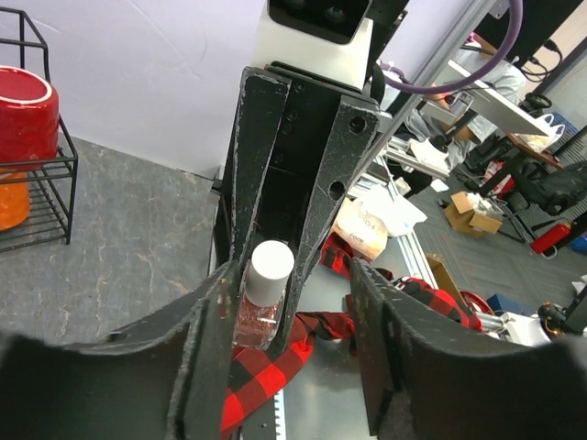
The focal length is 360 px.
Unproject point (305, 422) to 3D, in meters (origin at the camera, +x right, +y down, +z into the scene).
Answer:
(0.010, 0.297, 0.527)

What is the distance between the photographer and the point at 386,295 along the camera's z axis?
0.341 ft

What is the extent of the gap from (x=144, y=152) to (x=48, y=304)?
40.7 centimetres

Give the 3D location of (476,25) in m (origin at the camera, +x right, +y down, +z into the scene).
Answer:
(0.326, -0.360, 0.652)

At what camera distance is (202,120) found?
746mm

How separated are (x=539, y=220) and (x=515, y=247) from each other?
2.073ft

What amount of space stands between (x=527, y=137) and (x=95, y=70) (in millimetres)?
3094

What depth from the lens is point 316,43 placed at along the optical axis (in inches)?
6.85

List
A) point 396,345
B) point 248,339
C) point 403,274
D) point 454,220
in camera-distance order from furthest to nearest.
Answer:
point 454,220 > point 403,274 > point 248,339 > point 396,345

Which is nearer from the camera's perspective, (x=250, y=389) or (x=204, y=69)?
(x=250, y=389)

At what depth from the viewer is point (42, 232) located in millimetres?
527

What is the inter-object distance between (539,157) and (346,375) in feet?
9.743

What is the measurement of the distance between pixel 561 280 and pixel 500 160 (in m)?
1.439

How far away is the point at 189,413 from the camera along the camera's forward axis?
0.274 ft

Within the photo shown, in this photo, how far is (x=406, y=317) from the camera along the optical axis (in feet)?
0.283

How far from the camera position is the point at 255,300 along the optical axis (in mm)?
147

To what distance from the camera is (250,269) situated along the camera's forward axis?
132 mm

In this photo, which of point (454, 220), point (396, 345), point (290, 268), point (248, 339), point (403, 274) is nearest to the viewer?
point (396, 345)

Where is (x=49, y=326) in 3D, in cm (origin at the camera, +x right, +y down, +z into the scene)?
(-31.6, 13.4, 45.2)

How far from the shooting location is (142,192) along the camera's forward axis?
674mm

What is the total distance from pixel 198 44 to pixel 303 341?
545 mm

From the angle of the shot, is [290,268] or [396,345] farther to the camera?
[290,268]

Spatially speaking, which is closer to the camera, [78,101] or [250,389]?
[250,389]
